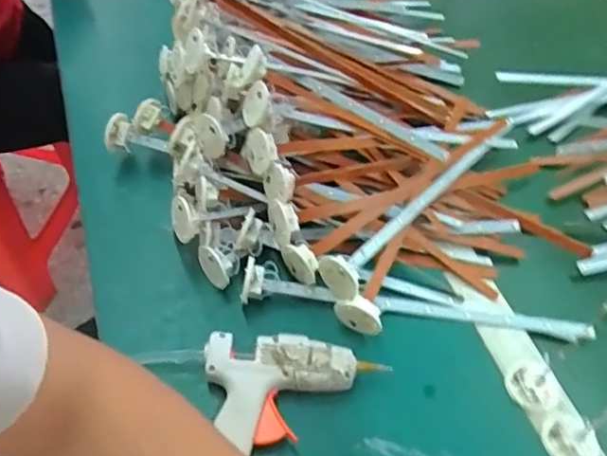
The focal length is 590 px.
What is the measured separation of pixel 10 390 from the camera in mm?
255

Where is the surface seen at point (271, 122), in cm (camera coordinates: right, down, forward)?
(-3.0, -9.4, 51.8)

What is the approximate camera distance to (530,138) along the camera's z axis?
693 mm

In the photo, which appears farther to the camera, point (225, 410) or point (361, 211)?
point (361, 211)

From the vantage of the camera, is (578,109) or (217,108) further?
(578,109)

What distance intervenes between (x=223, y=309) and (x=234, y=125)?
0.170m

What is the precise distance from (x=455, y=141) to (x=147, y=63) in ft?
1.578

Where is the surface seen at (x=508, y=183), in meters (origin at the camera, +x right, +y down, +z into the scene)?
(0.214, -0.048, 0.641)

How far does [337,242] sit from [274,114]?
125mm

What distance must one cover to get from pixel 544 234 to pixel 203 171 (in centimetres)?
32.8

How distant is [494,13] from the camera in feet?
2.792

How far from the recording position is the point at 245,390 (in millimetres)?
431

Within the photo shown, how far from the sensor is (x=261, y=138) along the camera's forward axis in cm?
49.7

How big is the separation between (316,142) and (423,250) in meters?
0.138

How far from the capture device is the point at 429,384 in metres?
0.475

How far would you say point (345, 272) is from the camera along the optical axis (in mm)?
469

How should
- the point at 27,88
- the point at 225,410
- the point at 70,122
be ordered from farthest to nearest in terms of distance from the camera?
the point at 27,88 > the point at 70,122 > the point at 225,410

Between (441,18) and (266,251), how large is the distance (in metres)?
0.465

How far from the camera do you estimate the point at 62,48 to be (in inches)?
32.17

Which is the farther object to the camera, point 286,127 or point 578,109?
point 578,109

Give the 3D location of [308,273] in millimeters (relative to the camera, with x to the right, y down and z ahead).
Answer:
(2, 38, 496)

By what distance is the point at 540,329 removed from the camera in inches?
20.29

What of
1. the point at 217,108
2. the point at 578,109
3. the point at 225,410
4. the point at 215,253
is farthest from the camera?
the point at 578,109
